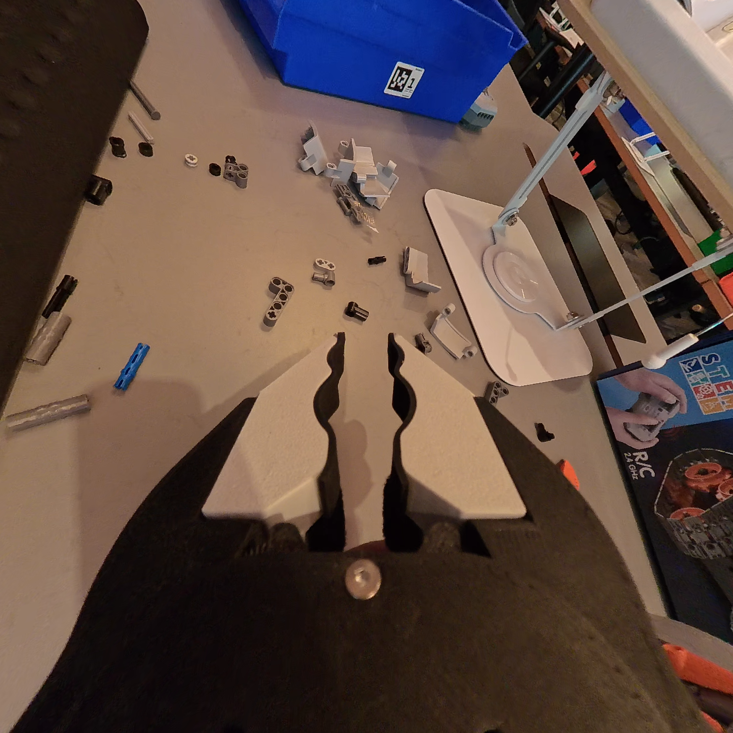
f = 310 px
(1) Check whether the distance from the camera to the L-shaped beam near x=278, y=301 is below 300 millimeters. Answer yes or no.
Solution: Yes
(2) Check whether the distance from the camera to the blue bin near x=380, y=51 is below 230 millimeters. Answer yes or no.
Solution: No
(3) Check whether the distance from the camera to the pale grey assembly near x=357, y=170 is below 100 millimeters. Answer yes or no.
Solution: No
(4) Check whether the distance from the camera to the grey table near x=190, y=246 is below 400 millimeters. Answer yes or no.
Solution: Yes
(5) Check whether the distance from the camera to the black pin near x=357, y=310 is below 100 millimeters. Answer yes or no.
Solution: No
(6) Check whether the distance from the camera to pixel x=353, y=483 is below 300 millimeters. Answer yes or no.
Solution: Yes
